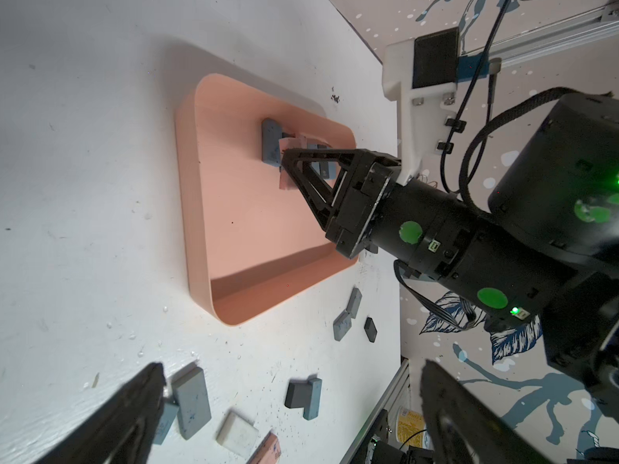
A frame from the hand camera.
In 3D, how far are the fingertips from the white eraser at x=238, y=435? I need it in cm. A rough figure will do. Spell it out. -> twenty-two centimetres
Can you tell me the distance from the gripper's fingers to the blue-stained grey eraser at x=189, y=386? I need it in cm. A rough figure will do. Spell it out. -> sixteen centimetres
